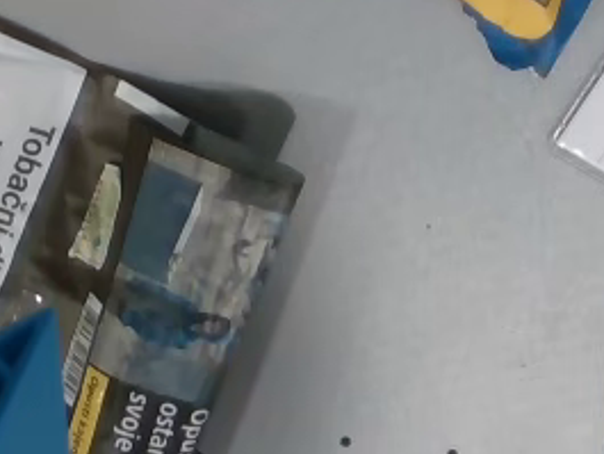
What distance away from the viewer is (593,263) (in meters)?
0.43

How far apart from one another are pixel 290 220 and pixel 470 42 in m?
0.08

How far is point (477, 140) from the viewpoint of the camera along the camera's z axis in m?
0.42

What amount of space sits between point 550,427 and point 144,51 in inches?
7.06

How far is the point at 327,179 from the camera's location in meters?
0.42

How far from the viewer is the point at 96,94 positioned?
0.41 meters

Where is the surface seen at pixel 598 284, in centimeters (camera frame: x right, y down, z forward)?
(9.4, 1.8, 43.3)

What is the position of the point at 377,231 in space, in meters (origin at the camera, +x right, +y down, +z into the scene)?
(0.023, 0.001, 0.429)

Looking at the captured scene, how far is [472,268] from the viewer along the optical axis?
433mm

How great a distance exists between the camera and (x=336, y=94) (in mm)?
414

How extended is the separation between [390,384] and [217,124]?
103mm

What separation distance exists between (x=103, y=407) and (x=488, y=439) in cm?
13.0

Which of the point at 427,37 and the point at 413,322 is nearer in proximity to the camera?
the point at 427,37

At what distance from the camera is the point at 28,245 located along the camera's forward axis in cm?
43.2

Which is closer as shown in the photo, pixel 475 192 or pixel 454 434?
pixel 475 192

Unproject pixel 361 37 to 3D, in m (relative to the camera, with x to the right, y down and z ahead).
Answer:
(0.017, -0.055, 0.408)

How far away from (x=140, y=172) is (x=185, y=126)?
0.02 m

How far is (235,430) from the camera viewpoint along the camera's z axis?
456mm

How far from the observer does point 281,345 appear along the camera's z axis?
0.44m

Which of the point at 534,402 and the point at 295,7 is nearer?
the point at 295,7
